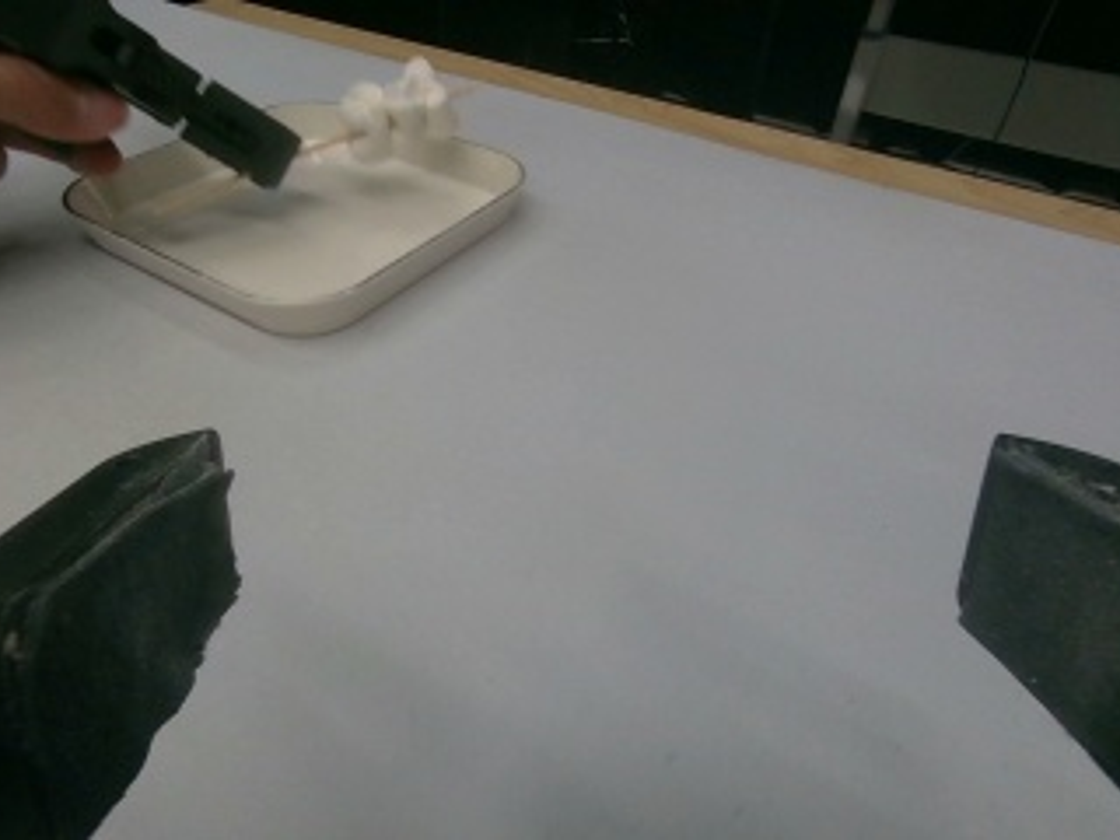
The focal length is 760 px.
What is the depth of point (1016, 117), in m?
1.392
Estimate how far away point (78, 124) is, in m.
0.256
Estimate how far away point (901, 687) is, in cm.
17.5
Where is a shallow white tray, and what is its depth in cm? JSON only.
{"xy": [299, 253], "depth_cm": 30.6}
